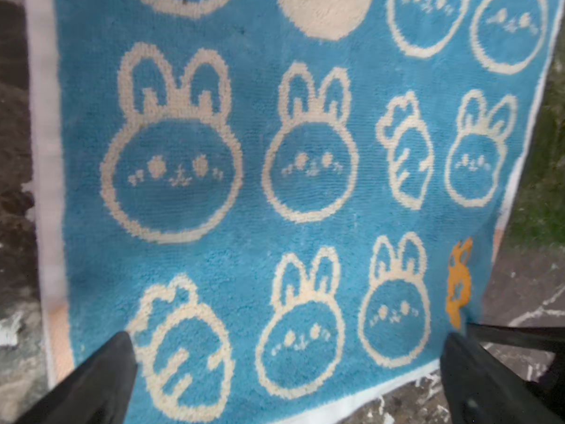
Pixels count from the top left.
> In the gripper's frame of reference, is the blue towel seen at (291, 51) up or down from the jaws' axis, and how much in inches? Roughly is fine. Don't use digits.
three inches up
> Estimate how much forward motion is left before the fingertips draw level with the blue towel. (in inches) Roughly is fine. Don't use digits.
three inches
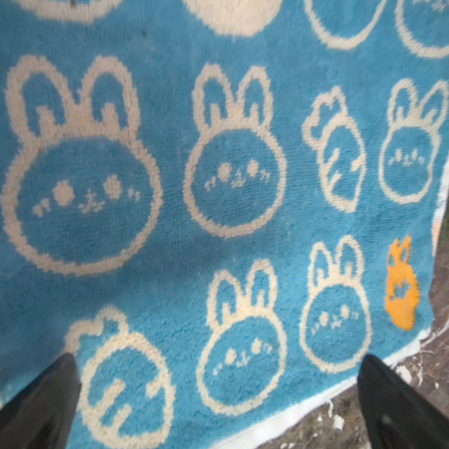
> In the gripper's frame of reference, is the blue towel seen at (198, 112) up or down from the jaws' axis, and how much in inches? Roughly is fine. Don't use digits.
three inches up
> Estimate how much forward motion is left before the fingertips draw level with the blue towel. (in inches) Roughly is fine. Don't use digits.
two inches
